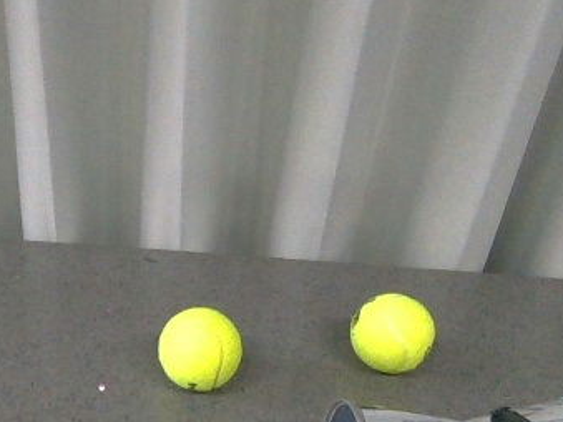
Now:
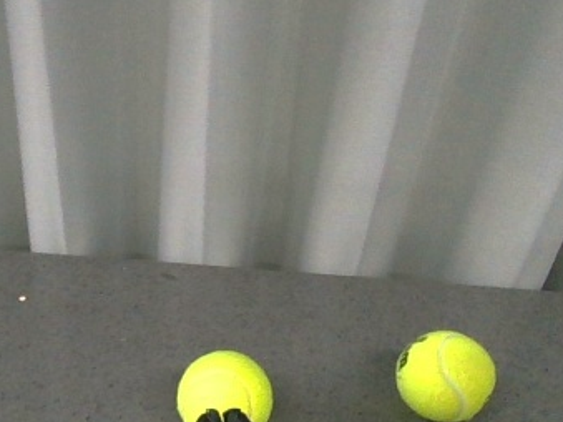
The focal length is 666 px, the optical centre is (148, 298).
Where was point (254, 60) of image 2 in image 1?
[224, 64]
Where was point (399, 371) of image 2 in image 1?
[352, 329]
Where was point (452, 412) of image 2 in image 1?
[398, 362]
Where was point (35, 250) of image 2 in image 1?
[28, 238]
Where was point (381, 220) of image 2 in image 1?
[339, 208]
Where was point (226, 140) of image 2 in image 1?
[200, 135]
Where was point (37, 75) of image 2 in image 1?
[32, 76]
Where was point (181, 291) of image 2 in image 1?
[161, 272]
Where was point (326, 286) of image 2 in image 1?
[291, 269]
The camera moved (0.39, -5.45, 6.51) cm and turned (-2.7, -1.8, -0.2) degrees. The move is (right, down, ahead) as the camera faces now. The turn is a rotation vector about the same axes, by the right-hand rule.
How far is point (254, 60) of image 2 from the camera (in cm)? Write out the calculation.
In image 1: (224, 64)
Lens distortion: small
Corrected for the turn = (224, 64) rotated by (2.7, 1.8, 0.2) degrees = (248, 27)
Disparity in y = 27 - 60 = -33 px
Pixels from centre = 27 - 298 = -271 px
Depth = (focal length * move down - pixels from centre * move ahead) / disparity = (666 * (-5.45) - (-271) * 6.51) / (-33) = (-3629.7 - (-1764.21)) / (-33) = -1865.49 / (-33) = 56.5 cm
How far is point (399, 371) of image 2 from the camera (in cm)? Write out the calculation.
In image 1: (352, 329)
Lens distortion: small
Corrected for the turn = (352, 329) rotated by (2.7, 1.8, 0.2) degrees = (375, 299)
Disparity in y = 299 - 371 = -72 px
Pixels from centre = 299 - 298 = 1 px
Depth = (focal length * move down - pixels from centre * move ahead) / disparity = (666 * (-5.45) - 1 * 6.51) / (-72) = (-3629.7 - 6.51) / (-72) = -3636.21 / (-72) = 50.5 cm
